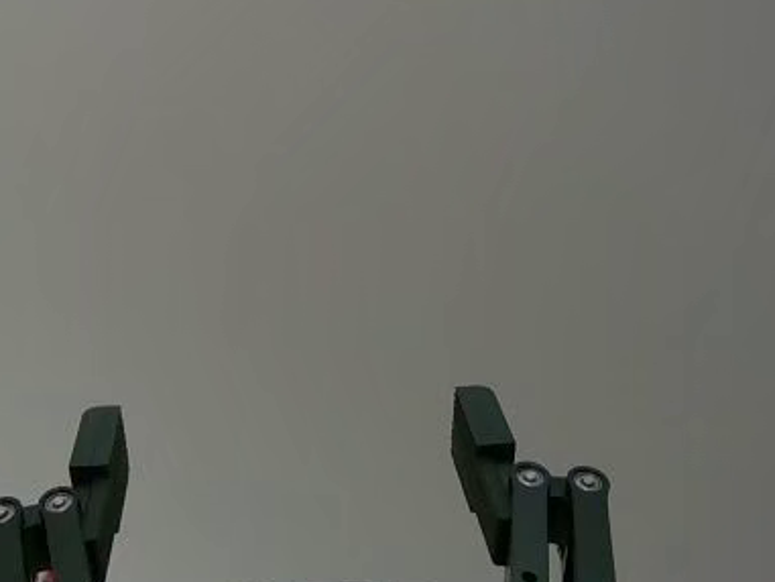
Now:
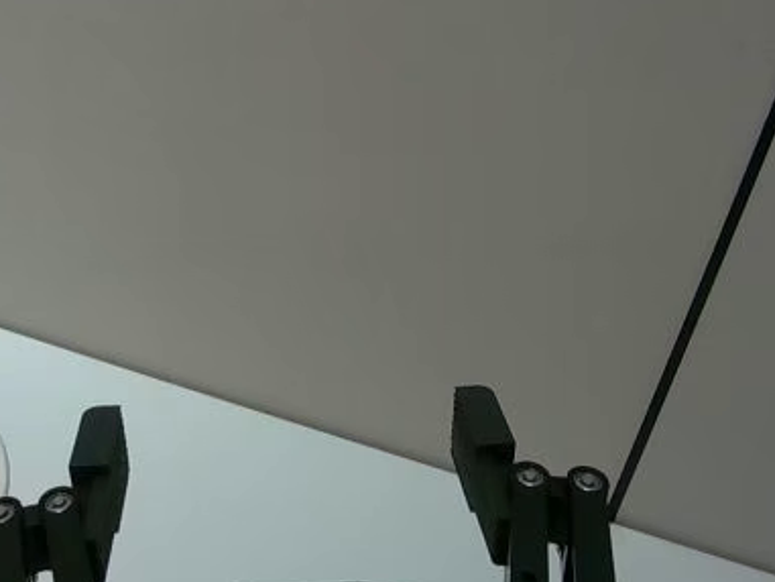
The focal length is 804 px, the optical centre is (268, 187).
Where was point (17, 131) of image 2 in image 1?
[152, 424]
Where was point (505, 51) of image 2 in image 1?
[629, 379]
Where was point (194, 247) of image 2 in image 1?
[319, 546]
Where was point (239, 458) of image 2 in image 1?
out of view
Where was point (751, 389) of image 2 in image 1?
out of view
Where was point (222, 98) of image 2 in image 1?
[357, 406]
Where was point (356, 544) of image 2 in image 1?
out of view
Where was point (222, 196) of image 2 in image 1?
[351, 498]
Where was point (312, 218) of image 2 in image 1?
[441, 525]
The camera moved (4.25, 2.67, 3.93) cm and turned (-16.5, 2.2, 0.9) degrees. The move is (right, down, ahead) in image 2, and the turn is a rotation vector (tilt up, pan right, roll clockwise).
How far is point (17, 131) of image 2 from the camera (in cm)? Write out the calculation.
Match in image 1: (152, 424)
Lens distortion: small
With the camera's turn undone = (152, 424) rotated by (16.5, -2.2, -0.9) degrees = (127, 189)
Shift in x = 127 - 17 = 110 px
Pixels from centre = 127 - 268 = -141 px
Depth = (focal length * move right - pixels from centre * move ahead) / shift = (804 * 4.25 - (-141) * 3.93) / 110 = (3417 - (-554.13)) / 110 = 3971.13 / 110 = 36.1 cm
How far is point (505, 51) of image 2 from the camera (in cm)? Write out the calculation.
Match in image 1: (629, 379)
Lens distortion: small
With the camera's turn undone = (629, 379) rotated by (16.5, -2.2, -0.9) degrees = (585, 138)
Shift in y = 138 - 51 = 87 px
Pixels from centre = 138 - 187 = -49 px
Depth = (focal length * move down - pixels from centre * move ahead) / shift = (804 * 2.67 - (-49) * 3.93) / 87 = (2146.68 - (-192.57)) / 87 = 2339.25 / 87 = 26.9 cm
